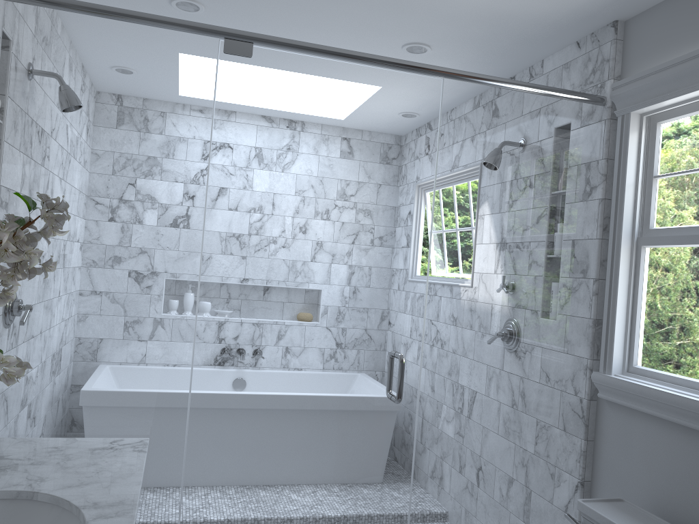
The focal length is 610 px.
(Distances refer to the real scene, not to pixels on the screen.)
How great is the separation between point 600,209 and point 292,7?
5.03ft

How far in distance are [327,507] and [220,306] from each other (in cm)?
240

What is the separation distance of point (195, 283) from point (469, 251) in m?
2.85

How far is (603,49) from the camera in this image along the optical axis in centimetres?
250

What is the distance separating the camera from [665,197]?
13.6m

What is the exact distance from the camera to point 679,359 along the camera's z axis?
41.3ft

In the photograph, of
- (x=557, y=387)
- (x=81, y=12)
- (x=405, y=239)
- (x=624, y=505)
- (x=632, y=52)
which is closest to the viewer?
(x=81, y=12)

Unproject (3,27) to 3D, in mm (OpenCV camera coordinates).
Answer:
(-3034, -2054, 5302)

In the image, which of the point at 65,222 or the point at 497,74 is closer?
the point at 497,74

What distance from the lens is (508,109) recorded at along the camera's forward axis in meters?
6.58

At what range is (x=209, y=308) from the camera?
19.9 feet

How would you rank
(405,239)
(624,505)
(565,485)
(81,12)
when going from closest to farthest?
(81,12) → (624,505) → (565,485) → (405,239)

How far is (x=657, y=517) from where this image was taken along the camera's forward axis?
6.48 feet

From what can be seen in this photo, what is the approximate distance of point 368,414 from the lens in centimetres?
531

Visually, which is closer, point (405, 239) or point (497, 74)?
point (497, 74)

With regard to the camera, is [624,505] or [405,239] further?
[405,239]

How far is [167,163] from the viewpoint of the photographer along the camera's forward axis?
6.69 m

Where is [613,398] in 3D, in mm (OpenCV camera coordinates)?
(1002, 520, 2299)

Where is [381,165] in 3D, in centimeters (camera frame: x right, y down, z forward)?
(38, -116, 728)

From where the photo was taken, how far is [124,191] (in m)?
6.49

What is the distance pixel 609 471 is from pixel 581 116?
4754mm

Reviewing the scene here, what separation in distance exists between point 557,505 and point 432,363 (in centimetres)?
162

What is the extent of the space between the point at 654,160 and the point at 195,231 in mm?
4942
